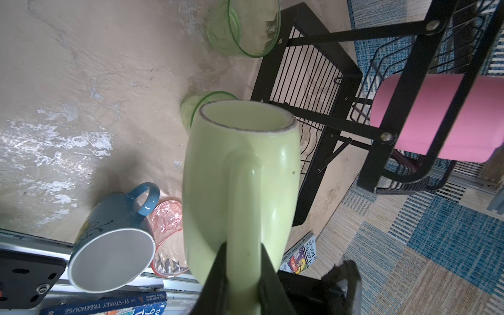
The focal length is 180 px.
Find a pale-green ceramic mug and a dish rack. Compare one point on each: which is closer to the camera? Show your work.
Pale-green ceramic mug: at (240, 187), depth ≈ 7.0 cm
Dish rack: at (310, 81), depth ≈ 43.2 cm
Depths: 7.0 < 43.2
Closer: pale-green ceramic mug
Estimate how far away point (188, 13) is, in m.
0.256
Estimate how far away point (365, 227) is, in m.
0.750
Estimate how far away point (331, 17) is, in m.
0.418
